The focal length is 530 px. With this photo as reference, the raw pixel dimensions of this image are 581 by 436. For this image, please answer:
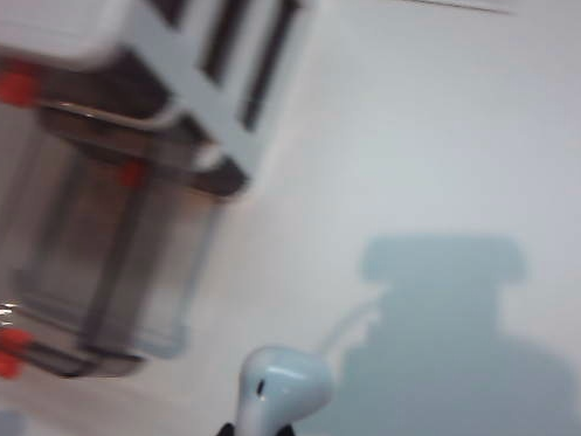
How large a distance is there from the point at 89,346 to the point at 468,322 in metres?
0.193

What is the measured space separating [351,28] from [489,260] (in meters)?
0.182

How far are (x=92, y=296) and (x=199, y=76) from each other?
0.568 feet

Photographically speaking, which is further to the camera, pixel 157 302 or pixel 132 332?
pixel 157 302

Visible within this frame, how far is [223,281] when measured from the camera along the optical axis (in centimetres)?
33.4

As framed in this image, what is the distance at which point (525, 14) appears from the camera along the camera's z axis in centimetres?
33.5

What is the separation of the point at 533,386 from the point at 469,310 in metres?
0.049

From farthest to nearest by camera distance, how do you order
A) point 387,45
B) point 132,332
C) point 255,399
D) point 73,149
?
point 73,149
point 387,45
point 132,332
point 255,399

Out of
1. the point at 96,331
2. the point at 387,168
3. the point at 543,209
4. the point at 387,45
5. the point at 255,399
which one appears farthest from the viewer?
the point at 387,45

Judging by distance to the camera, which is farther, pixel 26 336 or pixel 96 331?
pixel 26 336

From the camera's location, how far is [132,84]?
0.232 m

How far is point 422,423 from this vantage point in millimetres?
277

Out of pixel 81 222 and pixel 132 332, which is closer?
pixel 132 332

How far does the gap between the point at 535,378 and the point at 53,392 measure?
288mm

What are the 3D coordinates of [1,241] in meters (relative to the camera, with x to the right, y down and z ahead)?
(-0.174, 0.014, 0.328)

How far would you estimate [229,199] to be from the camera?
34.7 centimetres

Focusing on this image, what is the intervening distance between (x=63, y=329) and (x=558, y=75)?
348 mm

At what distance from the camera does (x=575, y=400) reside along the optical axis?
262mm

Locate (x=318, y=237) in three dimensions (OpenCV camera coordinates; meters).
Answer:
(0.017, 0.012, 0.326)

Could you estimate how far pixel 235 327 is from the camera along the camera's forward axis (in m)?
0.322

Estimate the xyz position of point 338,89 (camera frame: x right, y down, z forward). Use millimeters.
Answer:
(32, -85, 354)

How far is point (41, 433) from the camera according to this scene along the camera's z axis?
33.4cm

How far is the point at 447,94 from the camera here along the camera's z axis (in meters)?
0.333
